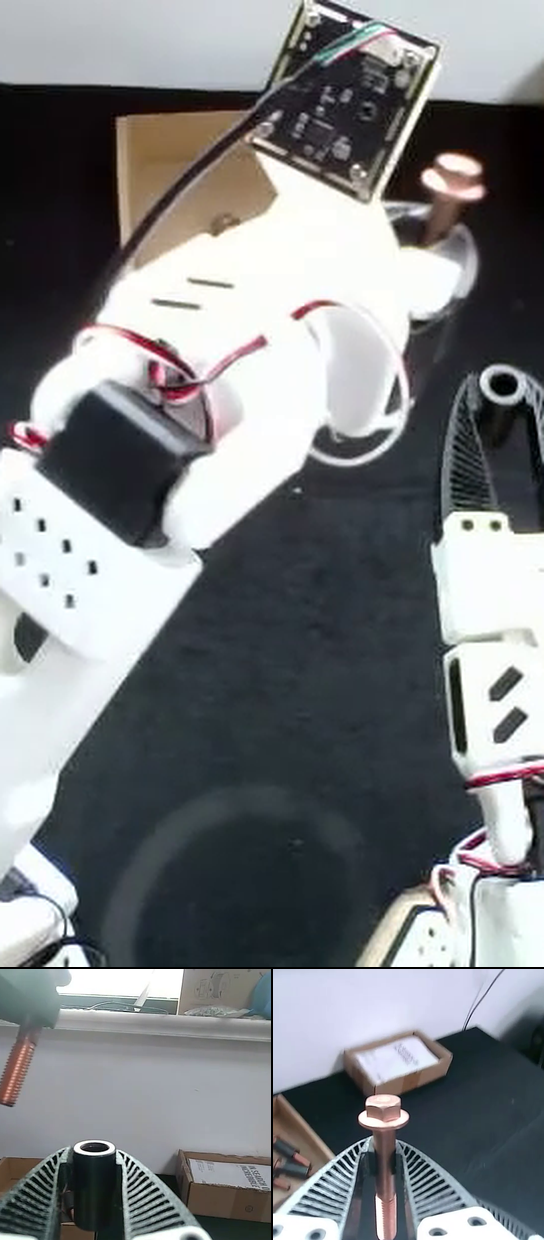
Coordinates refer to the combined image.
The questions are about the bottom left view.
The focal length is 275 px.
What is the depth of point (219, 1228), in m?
0.369
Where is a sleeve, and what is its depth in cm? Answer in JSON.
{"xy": [93, 1188], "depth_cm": 12.0}
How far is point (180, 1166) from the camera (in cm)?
44.8
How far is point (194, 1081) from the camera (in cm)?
44.0
